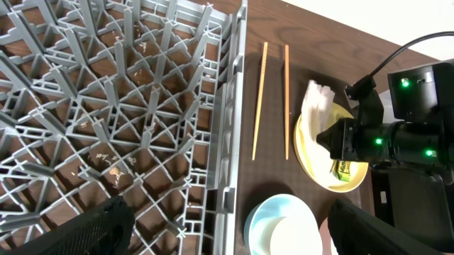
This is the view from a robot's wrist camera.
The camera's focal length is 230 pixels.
| Euclidean distance to the yellow plate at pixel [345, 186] from fingertips (cm) | 42.8 |
| Euclidean distance to the light-blue bowl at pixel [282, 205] from fingertips (cm) | 29.2 |
